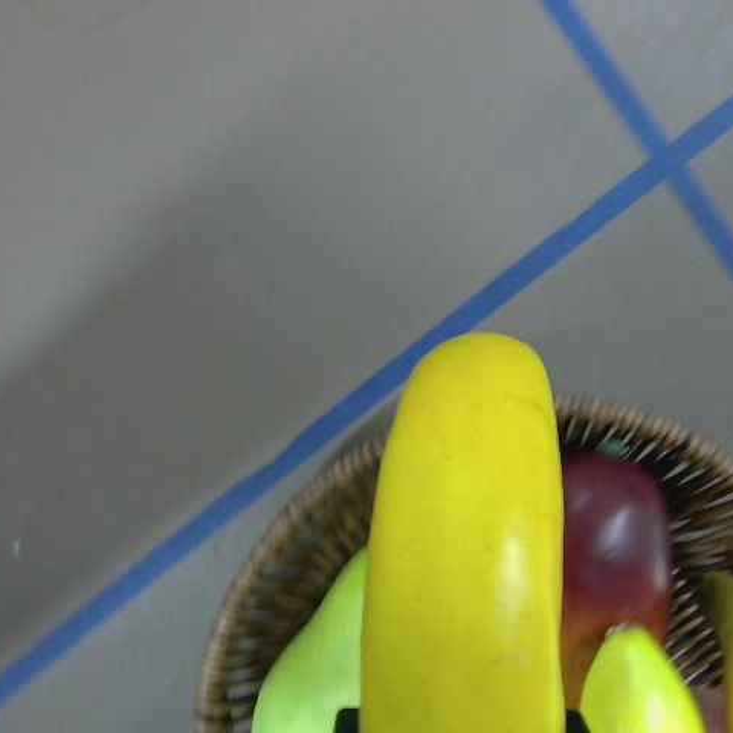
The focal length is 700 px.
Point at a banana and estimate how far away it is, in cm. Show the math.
Position in the image: (466, 527)
Edges: (370, 532), (561, 532)
Apparent size = 561 - 370 = 191 px
True size ≈ 3.9 cm
Depth = focal length * true size / apparent size = 700 * 3.9 / 191 = 14.3 cm
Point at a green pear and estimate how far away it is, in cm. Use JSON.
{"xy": [313, 680], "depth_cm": 23.0}
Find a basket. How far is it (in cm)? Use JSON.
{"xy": [727, 526], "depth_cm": 27.0}
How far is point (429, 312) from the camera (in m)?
0.306
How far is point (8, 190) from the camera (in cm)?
29.1
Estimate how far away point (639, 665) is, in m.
0.218
